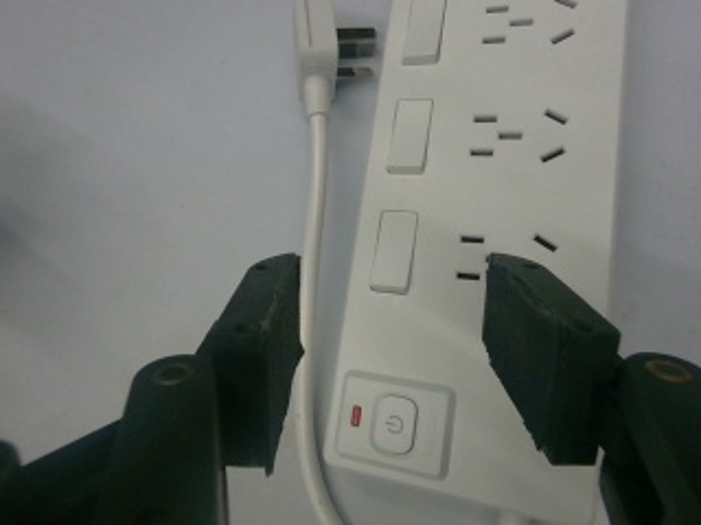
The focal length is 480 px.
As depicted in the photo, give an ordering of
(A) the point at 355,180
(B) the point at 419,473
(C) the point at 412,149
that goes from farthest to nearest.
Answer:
(A) the point at 355,180 → (C) the point at 412,149 → (B) the point at 419,473

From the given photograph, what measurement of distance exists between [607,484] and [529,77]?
0.457 ft

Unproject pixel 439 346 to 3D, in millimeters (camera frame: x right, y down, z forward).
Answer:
(30, 28, 159)

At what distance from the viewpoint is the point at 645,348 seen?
159mm

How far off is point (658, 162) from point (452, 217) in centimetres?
7.7

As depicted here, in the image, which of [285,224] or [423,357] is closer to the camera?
[423,357]

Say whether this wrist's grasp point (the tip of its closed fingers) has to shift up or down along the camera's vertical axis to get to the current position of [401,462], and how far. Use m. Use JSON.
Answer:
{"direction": "down", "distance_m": 0.059}

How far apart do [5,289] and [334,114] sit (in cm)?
21.4

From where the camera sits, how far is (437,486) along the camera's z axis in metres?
0.150

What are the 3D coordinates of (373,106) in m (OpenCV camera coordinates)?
(0.010, -0.070, 0.213)

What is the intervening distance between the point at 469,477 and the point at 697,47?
172 mm

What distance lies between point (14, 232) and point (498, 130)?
275 mm

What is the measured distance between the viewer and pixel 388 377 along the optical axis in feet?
0.532

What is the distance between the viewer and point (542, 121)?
161 millimetres

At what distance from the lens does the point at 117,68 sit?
276mm

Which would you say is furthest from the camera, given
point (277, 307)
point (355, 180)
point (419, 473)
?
point (355, 180)

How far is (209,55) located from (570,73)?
0.597 feet

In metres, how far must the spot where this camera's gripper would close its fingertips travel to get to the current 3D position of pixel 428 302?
0.054

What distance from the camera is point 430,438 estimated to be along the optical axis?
152 millimetres

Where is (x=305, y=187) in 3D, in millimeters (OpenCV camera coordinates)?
(-20, -34, 217)

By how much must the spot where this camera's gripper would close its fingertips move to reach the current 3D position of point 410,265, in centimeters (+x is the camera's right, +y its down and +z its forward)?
(1.2, -0.5, 5.5)

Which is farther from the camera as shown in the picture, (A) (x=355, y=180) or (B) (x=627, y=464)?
(A) (x=355, y=180)

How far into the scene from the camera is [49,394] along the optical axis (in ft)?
0.806

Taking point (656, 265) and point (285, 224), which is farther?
point (285, 224)

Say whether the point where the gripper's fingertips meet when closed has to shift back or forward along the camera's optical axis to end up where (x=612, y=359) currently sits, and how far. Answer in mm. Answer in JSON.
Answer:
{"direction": "back", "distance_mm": 41}

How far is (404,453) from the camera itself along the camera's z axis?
154mm

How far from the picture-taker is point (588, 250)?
14.8cm
